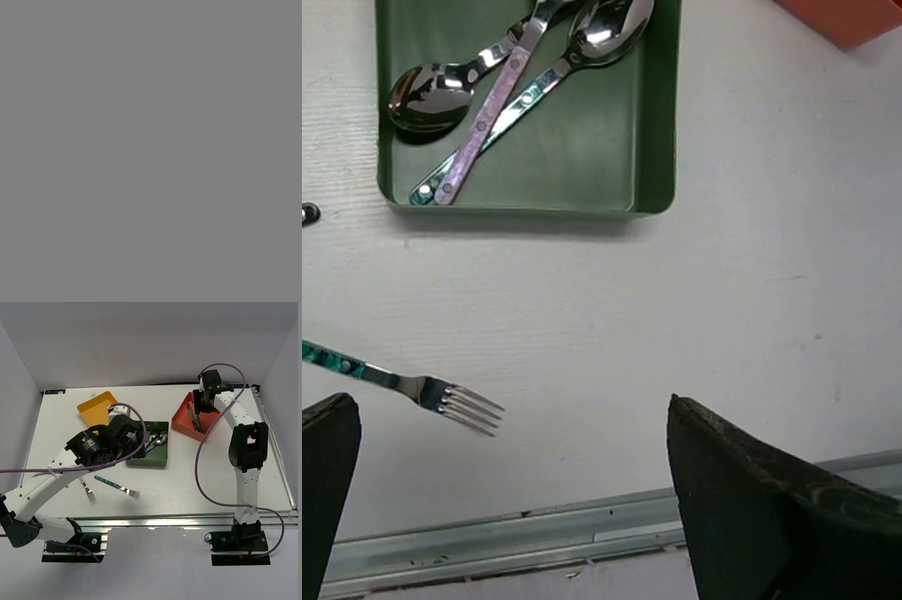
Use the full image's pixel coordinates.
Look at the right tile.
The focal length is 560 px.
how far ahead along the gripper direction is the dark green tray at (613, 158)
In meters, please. 0.275 m.
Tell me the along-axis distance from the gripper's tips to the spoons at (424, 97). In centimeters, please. 25.6 cm.
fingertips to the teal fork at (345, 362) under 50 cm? Yes.
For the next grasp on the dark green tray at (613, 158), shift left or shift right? Right.
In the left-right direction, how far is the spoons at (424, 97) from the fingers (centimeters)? Left: 6.3 cm.
